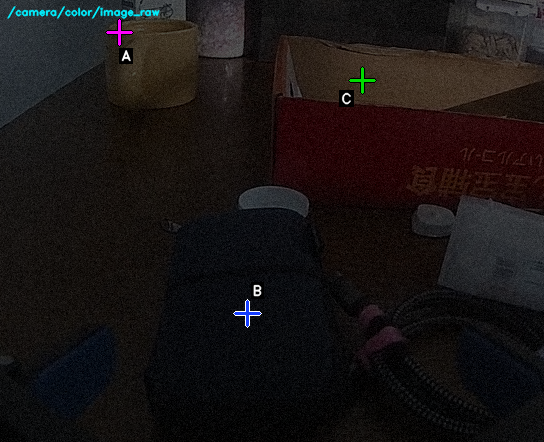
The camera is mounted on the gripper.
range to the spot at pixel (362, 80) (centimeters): 52
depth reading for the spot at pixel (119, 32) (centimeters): 48
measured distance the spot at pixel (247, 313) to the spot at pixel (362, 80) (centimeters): 38
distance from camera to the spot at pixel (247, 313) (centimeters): 20
